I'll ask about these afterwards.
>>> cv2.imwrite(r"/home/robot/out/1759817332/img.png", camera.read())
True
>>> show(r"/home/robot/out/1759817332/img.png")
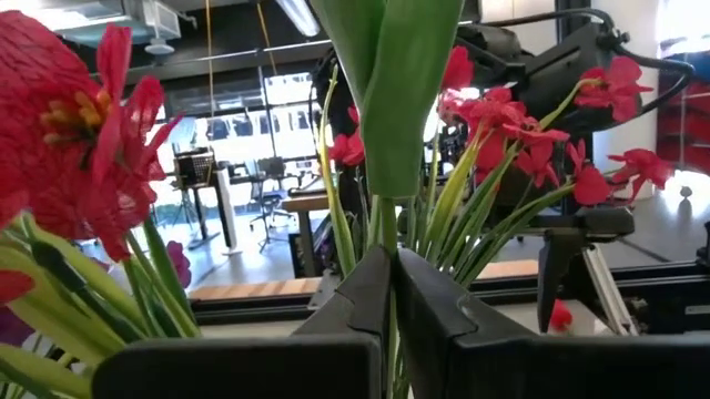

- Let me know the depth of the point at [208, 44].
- approx. 3.92 m
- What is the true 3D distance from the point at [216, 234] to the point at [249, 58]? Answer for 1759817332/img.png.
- approx. 2.01 m
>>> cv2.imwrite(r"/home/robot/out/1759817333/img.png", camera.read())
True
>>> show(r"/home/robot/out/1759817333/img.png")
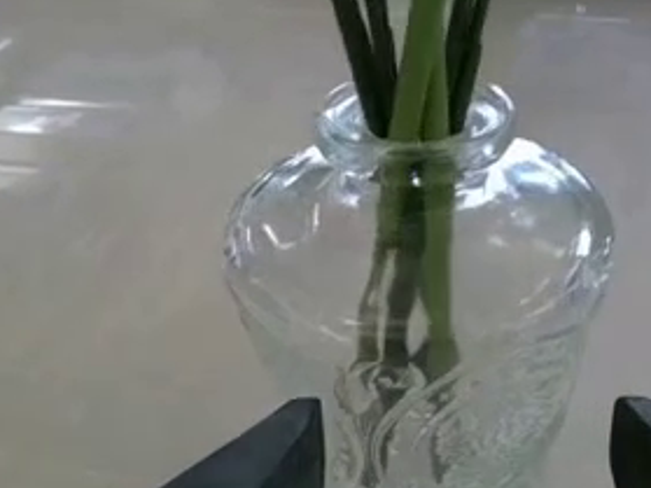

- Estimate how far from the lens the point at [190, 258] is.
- approx. 0.28 m
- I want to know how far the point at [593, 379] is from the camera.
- approx. 0.21 m
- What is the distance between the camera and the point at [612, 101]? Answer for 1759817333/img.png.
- approx. 0.35 m
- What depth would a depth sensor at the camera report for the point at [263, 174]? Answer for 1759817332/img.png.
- approx. 3.91 m
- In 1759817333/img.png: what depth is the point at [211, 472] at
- approx. 0.08 m
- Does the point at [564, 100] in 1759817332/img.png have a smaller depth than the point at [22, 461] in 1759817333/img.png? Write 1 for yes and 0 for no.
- 0
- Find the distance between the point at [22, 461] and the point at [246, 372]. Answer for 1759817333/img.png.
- approx. 0.06 m
